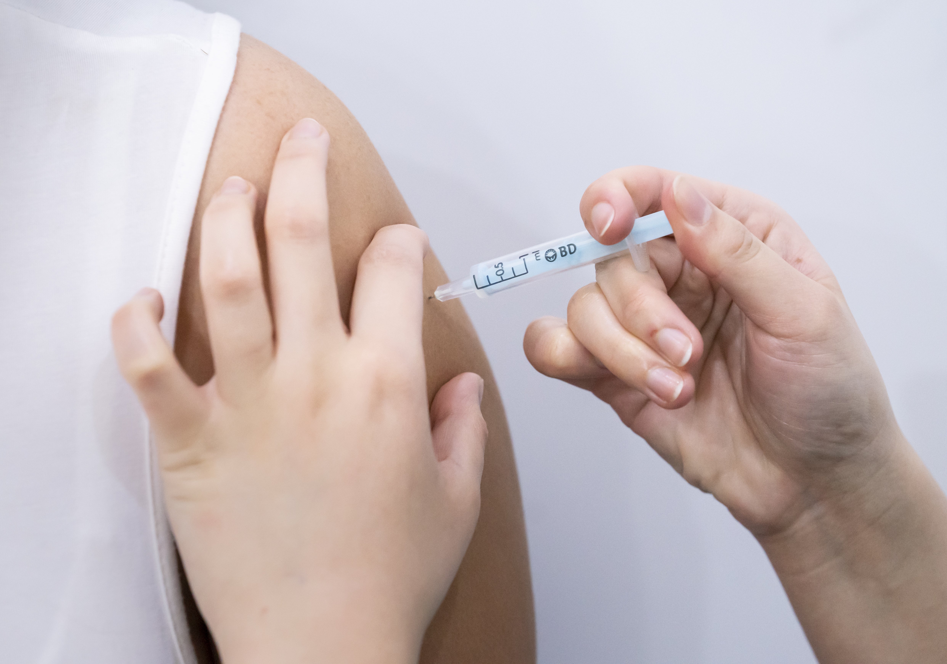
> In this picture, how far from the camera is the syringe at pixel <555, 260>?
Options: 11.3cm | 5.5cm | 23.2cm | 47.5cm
23.2cm
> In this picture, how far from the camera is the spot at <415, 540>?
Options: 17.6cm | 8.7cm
17.6cm
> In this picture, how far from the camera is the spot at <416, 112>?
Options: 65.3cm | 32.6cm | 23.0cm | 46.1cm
32.6cm
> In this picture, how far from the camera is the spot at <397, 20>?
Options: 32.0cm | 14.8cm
32.0cm
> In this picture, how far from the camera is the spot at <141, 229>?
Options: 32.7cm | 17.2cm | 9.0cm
17.2cm
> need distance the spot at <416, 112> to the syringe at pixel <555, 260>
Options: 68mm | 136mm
136mm
